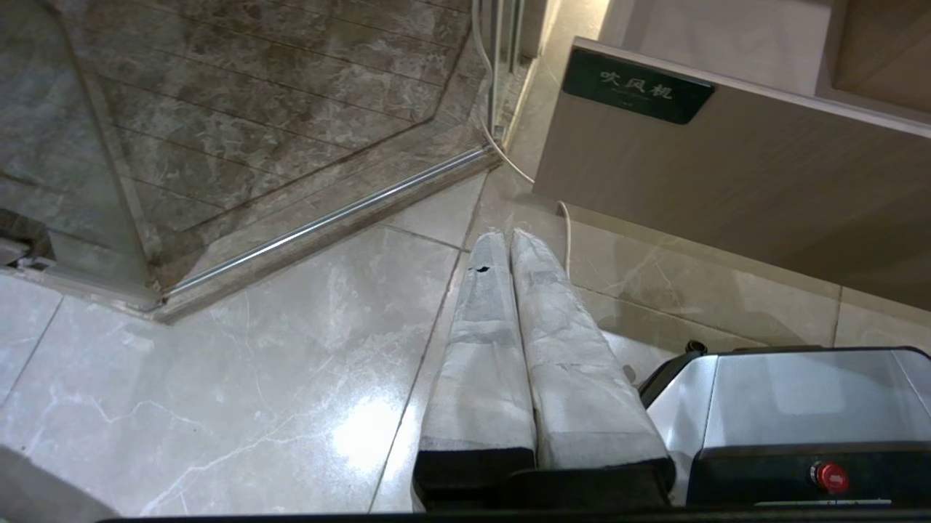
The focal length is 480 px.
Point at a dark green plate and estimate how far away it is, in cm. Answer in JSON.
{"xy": [637, 86], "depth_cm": 31.7}
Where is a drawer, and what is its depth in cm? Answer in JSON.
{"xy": [727, 174], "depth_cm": 38.0}
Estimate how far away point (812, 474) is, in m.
0.424
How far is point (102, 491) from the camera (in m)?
0.627
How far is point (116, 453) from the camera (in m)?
0.638
